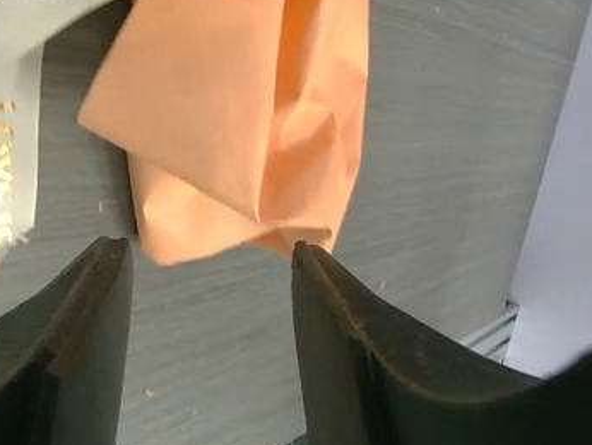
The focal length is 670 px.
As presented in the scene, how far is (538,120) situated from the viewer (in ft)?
2.290

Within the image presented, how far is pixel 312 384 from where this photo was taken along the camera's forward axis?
11.5cm

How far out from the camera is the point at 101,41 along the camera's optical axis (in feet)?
0.741

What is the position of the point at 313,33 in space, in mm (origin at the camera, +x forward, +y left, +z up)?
(217, -6, 62)

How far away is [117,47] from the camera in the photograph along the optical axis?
188 mm

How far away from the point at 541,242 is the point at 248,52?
27.81 inches

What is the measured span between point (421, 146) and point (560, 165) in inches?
15.29

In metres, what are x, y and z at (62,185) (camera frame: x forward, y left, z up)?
(0.232, 0.083, 0.013)

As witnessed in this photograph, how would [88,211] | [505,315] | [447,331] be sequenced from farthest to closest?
[505,315], [447,331], [88,211]

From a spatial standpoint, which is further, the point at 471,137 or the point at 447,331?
the point at 447,331

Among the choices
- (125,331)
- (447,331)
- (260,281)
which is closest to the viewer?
(125,331)

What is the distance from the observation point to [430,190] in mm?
518

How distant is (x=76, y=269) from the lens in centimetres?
11.9

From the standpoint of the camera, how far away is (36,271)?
23.5 cm

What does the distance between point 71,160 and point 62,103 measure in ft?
0.070

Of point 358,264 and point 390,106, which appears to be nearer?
point 390,106

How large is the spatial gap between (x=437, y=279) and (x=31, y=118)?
0.437m

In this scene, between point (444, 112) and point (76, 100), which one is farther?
point (444, 112)

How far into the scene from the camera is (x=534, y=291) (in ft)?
2.785

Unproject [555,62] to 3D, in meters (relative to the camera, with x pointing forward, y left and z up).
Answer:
(0.686, -0.257, 0.160)

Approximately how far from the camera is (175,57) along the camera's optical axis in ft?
0.630

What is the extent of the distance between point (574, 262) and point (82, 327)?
31.65 inches

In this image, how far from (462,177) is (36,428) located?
1.726 ft
